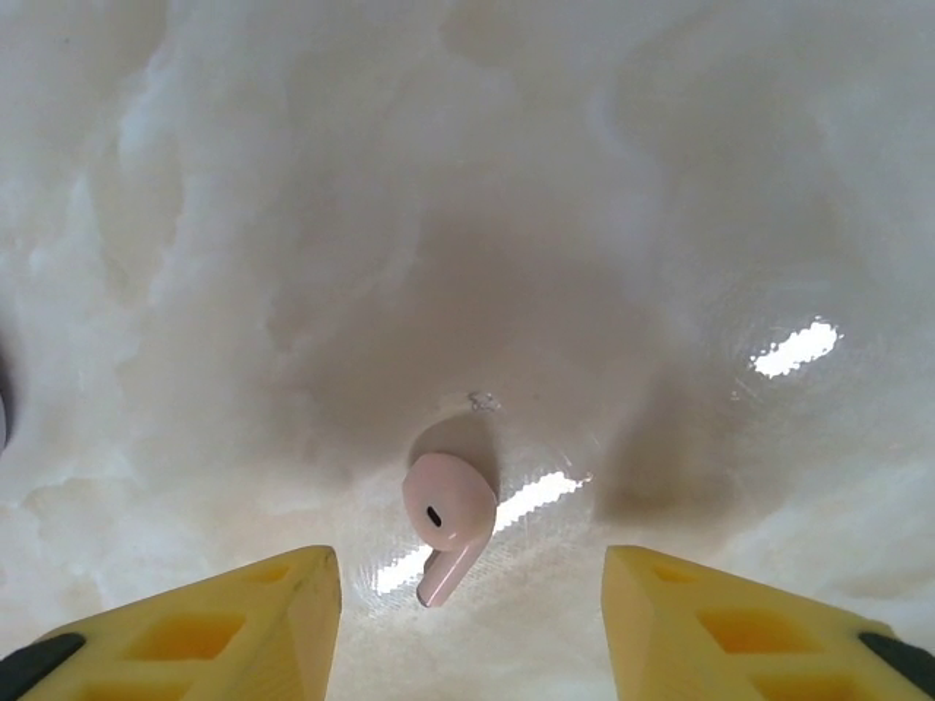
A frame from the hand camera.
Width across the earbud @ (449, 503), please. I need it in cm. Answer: around 1.4 cm
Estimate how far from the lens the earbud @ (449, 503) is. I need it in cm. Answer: around 9.7 cm
